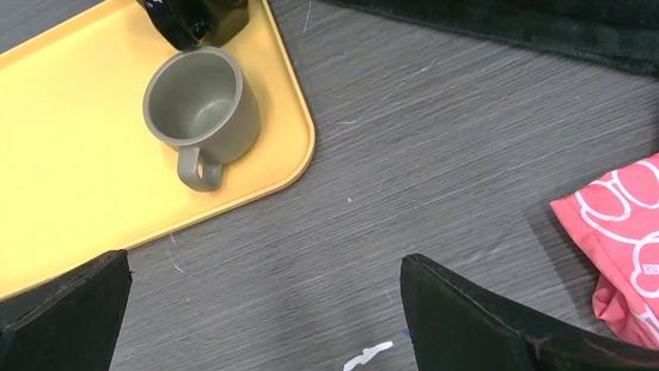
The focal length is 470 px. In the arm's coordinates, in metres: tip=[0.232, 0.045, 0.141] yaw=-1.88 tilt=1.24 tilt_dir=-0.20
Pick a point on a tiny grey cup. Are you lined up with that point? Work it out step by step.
Tiny grey cup: at (200, 104)
Spot straight below the gripper: (337, 314)
Error right in the image ≈ -0.084 m
Error up in the image ≈ 0.143 m
Image right, in the arm's axes = (cos(yaw), sin(yaw)) = (cos(-1.88), sin(-1.88)) = (-0.304, -0.953)
Image up, in the arm's axes = (-sin(yaw), cos(yaw)) = (0.953, -0.304)
Move = error right × image right + error up × image up = -0.084 × (-0.304, -0.953) + 0.143 × (0.953, -0.304) = (0.162, 0.037) m
Goal = tip + move = (0.232, 0.045) + (0.162, 0.037) = (0.394, 0.082) m
Length of the move = √(0.162² + 0.037²) = 0.166 m
Lined up (within 0.02 m)? 0.166 ≥ 0.02, so no
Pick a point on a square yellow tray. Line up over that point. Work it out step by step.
Square yellow tray: at (54, 176)
Spot straight below the gripper: (337, 314)
Error right in the image ≈ -0.213 m
Error up in the image ≈ 0.112 m
Image right, in the arm's axes = (cos(yaw), sin(yaw)) = (cos(-1.88), sin(-1.88)) = (-0.304, -0.953)
Image up, in the arm's axes = (-sin(yaw), cos(yaw)) = (0.953, -0.304)
Move = error right × image right + error up × image up = -0.213 × (-0.304, -0.953) + 0.112 × (0.953, -0.304) = (0.171, 0.169) m
Goal = tip + move = (0.232, 0.045) + (0.171, 0.169) = (0.403, 0.214) m
Length of the move = √(0.171² + 0.169²) = 0.240 m
Lined up before moving (within 0.02 m)? 0.240 ≥ 0.02, so no
